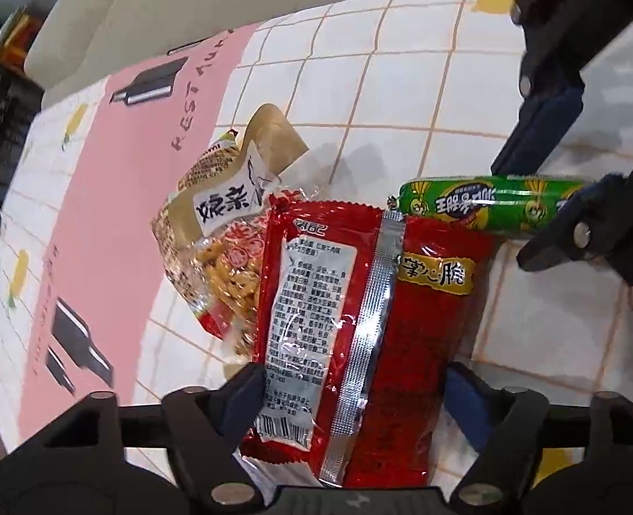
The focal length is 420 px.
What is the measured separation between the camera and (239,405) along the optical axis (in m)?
0.117

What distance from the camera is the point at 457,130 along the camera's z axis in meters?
0.175

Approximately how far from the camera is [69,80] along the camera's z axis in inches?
26.84

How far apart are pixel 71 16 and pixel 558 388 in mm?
1019

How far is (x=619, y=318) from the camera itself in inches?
4.74

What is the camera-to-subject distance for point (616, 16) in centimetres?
8.1

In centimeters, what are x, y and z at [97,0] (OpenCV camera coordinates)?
(-47.8, -54.2, 68.6)

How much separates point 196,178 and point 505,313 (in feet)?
0.508

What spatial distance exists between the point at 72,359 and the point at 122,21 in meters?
0.509

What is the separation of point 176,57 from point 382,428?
363 millimetres

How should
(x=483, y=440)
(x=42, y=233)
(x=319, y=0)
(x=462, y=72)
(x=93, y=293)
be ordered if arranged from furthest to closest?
(x=42, y=233) > (x=93, y=293) > (x=319, y=0) > (x=462, y=72) > (x=483, y=440)

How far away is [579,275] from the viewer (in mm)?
132

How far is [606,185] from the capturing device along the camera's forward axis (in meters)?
0.086

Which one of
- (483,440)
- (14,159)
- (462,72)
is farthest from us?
(14,159)

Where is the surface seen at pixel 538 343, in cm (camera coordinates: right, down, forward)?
(8.1, 3.1, 13.6)

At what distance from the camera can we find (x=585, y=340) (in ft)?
0.414

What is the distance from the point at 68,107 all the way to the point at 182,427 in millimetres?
681

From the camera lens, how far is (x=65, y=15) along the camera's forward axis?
2.285 feet

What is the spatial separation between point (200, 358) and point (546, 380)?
185 millimetres

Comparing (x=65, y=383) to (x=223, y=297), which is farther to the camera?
(x=65, y=383)

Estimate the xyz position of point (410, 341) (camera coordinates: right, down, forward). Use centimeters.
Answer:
(3.1, 2.8, 13.6)

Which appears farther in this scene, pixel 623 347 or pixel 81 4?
pixel 81 4

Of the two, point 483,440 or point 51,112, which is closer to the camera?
point 483,440
